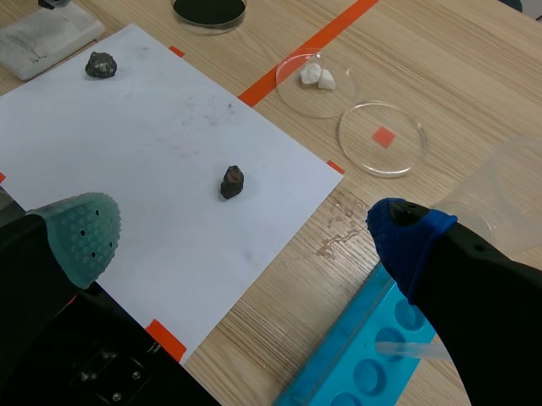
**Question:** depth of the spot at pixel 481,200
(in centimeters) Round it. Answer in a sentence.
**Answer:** From where the picture was taken, the spot at pixel 481,200 is about 24 cm away.

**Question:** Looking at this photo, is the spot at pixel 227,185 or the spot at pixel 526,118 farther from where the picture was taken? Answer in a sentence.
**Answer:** Between the spot at pixel 227,185 and the spot at pixel 526,118, the object deeper in the scene is the spot at pixel 526,118.

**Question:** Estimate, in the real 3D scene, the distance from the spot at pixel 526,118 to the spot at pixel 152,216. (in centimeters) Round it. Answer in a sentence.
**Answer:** A straight line from the spot at pixel 526,118 to the spot at pixel 152,216 would be 41 cm long.

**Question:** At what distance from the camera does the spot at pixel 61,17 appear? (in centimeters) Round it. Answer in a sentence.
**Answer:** From the viewpoint of this photo, the spot at pixel 61,17 is 34 cm away.

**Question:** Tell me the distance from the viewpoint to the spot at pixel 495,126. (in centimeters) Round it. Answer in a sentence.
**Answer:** The spot at pixel 495,126 lies at roughly 36 cm from the camera.

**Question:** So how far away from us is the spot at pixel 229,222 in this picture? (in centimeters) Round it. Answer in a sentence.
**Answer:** The spot at pixel 229,222 sits 28 cm from the camera.

